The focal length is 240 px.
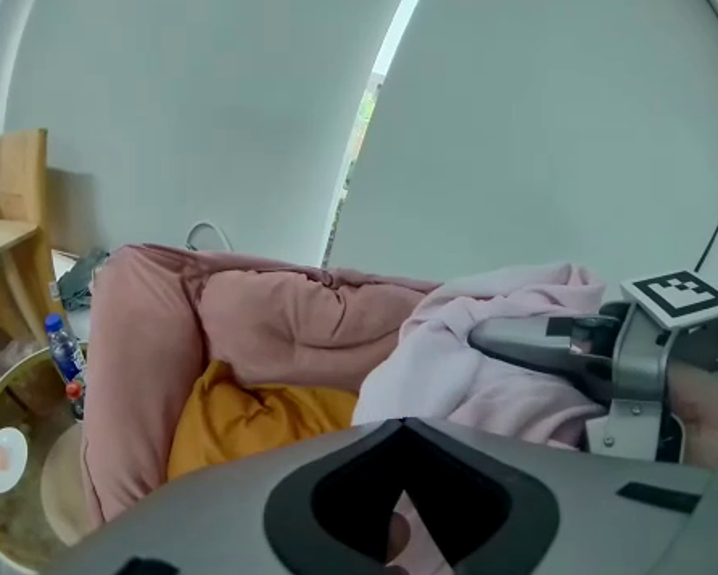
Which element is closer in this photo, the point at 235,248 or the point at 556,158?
the point at 556,158

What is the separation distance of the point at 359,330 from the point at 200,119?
0.70 metres

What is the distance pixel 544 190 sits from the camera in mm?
535

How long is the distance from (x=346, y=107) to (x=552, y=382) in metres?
0.66

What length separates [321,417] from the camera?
0.25 metres

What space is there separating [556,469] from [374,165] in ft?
2.01

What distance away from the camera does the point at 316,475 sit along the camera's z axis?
0.198 feet

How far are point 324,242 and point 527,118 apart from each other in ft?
2.09

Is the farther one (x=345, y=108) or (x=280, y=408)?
(x=345, y=108)

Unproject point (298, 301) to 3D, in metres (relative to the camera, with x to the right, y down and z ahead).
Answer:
(-0.082, 0.019, 0.330)

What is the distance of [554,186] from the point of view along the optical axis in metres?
0.52

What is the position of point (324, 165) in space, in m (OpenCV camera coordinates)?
(-0.093, -0.313, 0.597)

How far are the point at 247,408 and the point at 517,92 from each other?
820mm

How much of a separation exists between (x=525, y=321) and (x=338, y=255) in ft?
1.83

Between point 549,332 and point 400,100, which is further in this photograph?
point 400,100

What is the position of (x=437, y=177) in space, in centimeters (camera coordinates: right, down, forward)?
(18.5, -27.2, 55.2)

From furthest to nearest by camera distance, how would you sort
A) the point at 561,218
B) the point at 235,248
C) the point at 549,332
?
the point at 235,248, the point at 561,218, the point at 549,332

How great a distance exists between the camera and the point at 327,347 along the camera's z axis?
34.1 cm

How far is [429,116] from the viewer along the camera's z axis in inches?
19.28

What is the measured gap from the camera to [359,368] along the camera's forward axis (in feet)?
1.16

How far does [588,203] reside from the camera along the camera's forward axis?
52.8 cm

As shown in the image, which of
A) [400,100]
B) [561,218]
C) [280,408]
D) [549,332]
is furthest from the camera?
[561,218]

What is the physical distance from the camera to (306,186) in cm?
62.8
